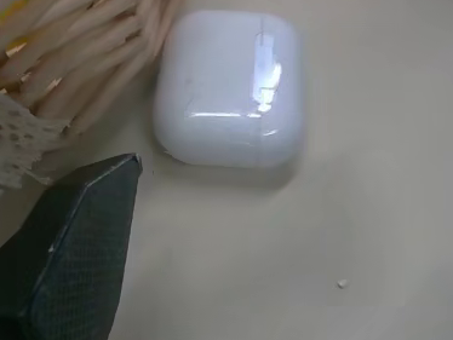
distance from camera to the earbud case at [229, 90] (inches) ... 5.7
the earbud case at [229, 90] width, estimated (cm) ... 4.6
